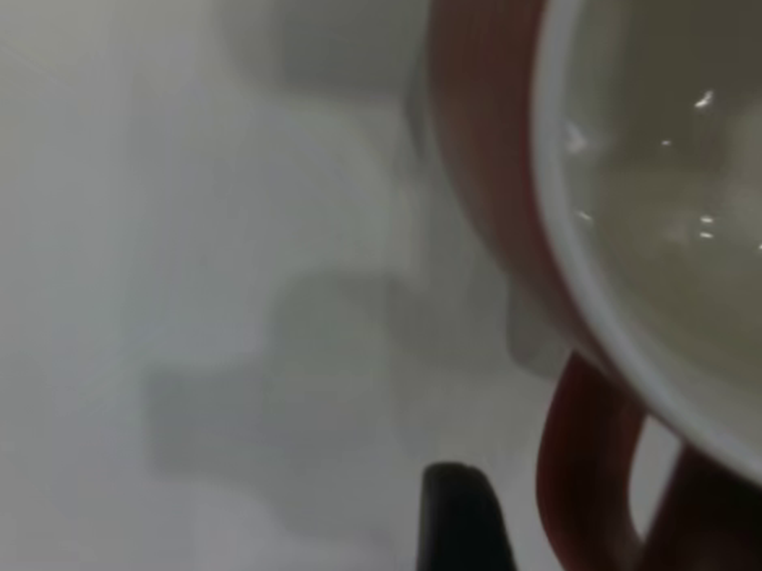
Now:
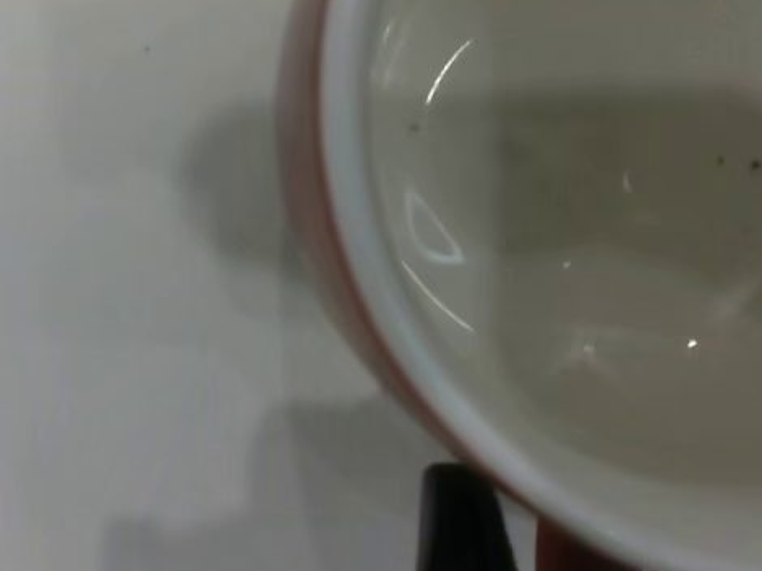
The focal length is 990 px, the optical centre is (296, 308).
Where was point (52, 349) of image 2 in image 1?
out of view
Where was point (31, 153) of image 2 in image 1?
out of view
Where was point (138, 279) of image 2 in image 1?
out of view
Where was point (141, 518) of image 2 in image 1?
out of view
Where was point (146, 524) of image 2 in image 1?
out of view
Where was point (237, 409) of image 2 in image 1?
out of view
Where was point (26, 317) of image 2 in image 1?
out of view
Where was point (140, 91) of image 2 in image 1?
out of view
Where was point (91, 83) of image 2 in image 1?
out of view
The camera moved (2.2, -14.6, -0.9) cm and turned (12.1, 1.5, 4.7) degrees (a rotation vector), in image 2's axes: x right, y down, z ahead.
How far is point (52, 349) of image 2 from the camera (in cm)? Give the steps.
In image 1: out of view, so can't triangulate
Depth by eye ≈ 19.3 cm
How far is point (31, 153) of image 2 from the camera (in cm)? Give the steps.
In image 1: out of view, so can't triangulate
Depth by eye ≈ 18.9 cm
